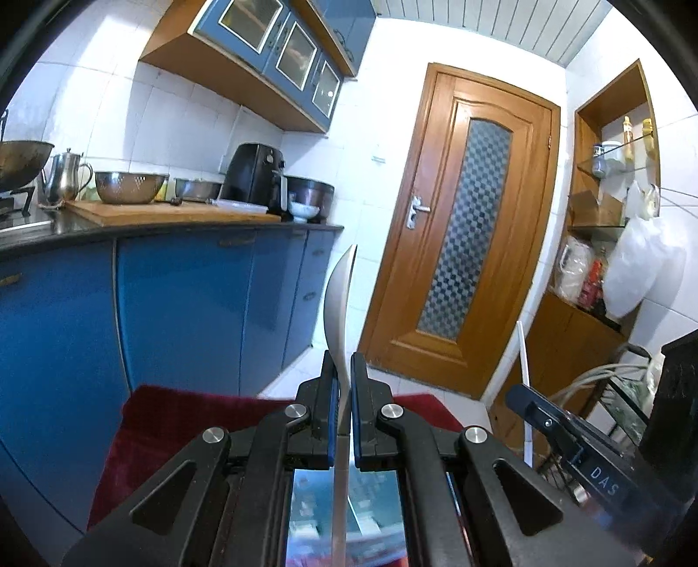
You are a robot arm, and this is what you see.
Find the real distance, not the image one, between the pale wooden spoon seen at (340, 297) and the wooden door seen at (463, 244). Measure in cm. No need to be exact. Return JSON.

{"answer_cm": 143}

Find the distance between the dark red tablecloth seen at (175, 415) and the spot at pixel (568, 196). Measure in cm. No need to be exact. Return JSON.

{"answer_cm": 174}

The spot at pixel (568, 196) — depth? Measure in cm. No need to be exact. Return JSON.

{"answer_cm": 101}

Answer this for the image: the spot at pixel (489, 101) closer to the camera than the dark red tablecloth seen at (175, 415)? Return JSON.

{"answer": false}

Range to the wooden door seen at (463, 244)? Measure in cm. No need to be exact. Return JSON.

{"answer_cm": 136}

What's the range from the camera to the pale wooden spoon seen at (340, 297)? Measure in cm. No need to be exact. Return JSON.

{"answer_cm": 10}

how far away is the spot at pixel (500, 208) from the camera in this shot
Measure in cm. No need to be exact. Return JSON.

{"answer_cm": 125}

